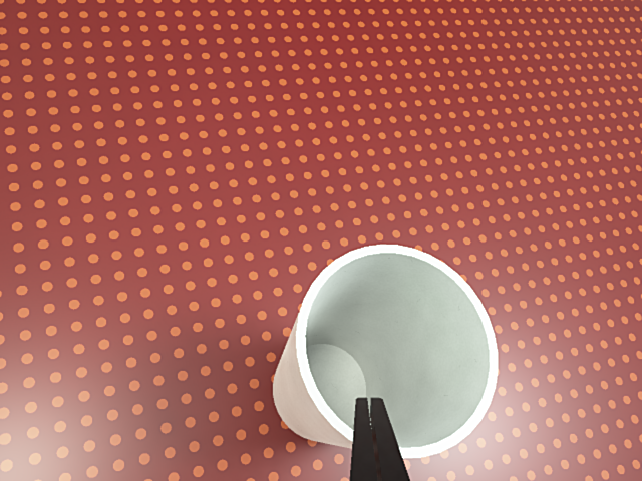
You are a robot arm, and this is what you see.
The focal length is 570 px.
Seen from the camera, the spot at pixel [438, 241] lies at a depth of 340 millimetres.
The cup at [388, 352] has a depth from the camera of 265 millimetres.
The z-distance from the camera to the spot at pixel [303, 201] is 327 millimetres.
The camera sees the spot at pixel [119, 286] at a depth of 283 millimetres.
